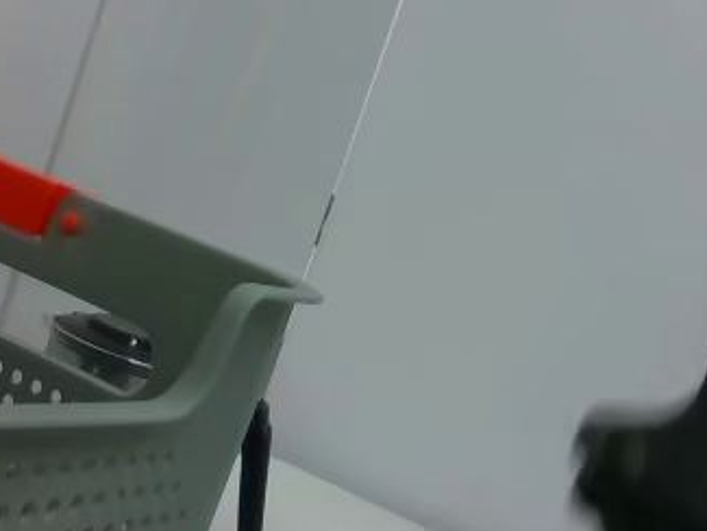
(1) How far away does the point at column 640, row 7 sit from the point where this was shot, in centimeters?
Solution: That's 97.7 cm.
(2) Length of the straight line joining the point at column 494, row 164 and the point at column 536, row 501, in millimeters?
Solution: Close to 251 mm.
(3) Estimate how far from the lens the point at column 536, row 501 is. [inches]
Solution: Close to 38.1 in.
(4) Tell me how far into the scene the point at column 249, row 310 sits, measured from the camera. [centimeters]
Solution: The point at column 249, row 310 sits about 37.1 cm away.
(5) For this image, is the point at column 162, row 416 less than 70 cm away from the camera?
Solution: yes
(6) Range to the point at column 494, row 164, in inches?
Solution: The depth is 39.6 in.
